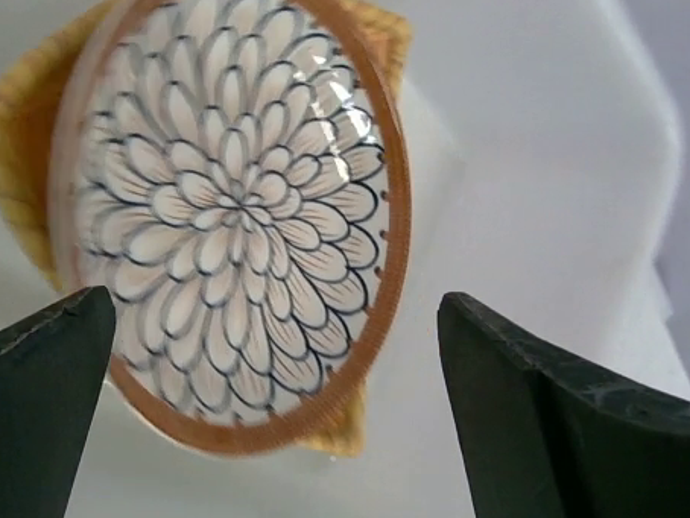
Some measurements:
I'd like the distance from the camera to the point at x=394, y=362. Measure in inches. Number only.
Answer: 15.5
quick q: the point at x=626, y=354 farther from cam than the point at x=202, y=63? Reply YES or NO.
Answer: YES
Could you check if the point at x=646, y=254 is closer to the camera than 10 inches? Reply YES or NO.
Answer: NO
Which one is more distant from the lens: the point at x=313, y=461 or the point at x=351, y=344?
Answer: point at x=313, y=461
How much distance separates the camera from the point at x=423, y=134 (inches)? Number only.
Answer: 15.4
Report the point-to-point distance between the point at x=351, y=344 and the point at x=394, y=362. Measure in inches. Number only.
Answer: 5.8
I'd like to know the distance between the point at x=646, y=254 and the point at x=202, y=63. Measure in inches. Number only.
Answer: 10.3
